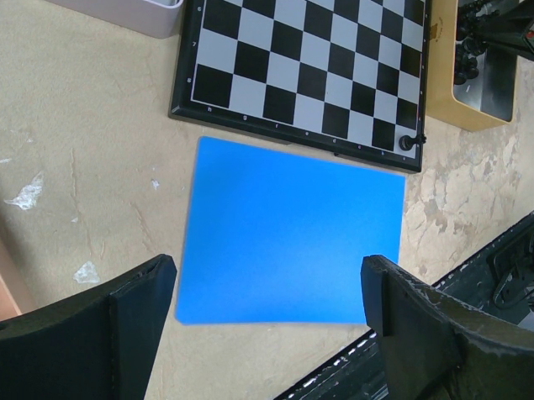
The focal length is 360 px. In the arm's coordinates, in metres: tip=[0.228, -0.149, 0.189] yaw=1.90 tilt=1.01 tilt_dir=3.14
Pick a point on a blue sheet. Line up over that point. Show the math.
Blue sheet: at (294, 214)
Spot straight below the gripper: (185, 248)
Offset right in the image ≈ 0.101 m
Offset up in the image ≈ 0.032 m
Image right, in the arm's axes = (cos(yaw), sin(yaw)) = (cos(1.90), sin(1.90)) = (-0.323, 0.946)
Image up, in the arm's axes = (-sin(yaw), cos(yaw)) = (-0.946, -0.323)
Move = offset right · image right + offset up · image up = 0.101 · (-0.323, 0.946) + 0.032 · (-0.946, -0.323) = (-0.063, 0.085) m
Goal = tip + move = (0.228, -0.149) + (-0.063, 0.085) = (0.165, -0.064) m
Length of the move = √((-0.063)² + 0.085²) = 0.106 m
Lined up before moving (within 0.02 m)? 0.106 ≥ 0.02, so no
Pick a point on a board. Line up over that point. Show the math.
Board: at (302, 72)
Spot straight below the gripper: (185, 248)
Offset right in the image ≈ 0.101 m
Offset up in the image ≈ 0.167 m
Image right, in the arm's axes = (cos(yaw), sin(yaw)) = (cos(1.90), sin(1.90)) = (-0.323, 0.946)
Image up, in the arm's axes = (-sin(yaw), cos(yaw)) = (-0.946, -0.323)
Move = offset right · image right + offset up · image up = 0.101 · (-0.323, 0.946) + 0.167 · (-0.946, -0.323) = (-0.191, 0.042) m
Goal = tip + move = (0.228, -0.149) + (-0.191, 0.042) = (0.037, -0.107) m
Length of the move = √((-0.191)² + 0.042²) = 0.196 m
Lined up before moving (within 0.02 m)? 0.196 ≥ 0.02, so no
